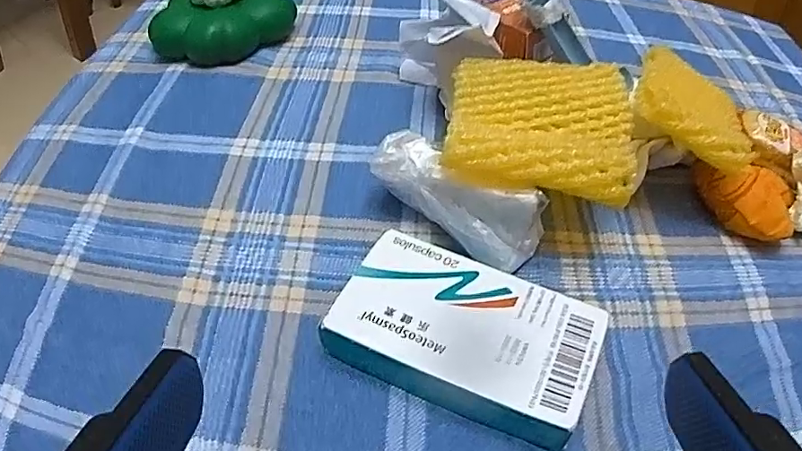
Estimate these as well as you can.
Moving the orange carton at (521, 41) over to the green flower-shaped container at (207, 38) requires a horizontal shift in the frame to the left.
In this picture, the small carton at (496, 349) is positioned, with respect to the green flower-shaped container at (207, 38), to the right.
the small carton at (496, 349) is the destination; in depth from the camera, the green flower-shaped container at (207, 38) goes closer
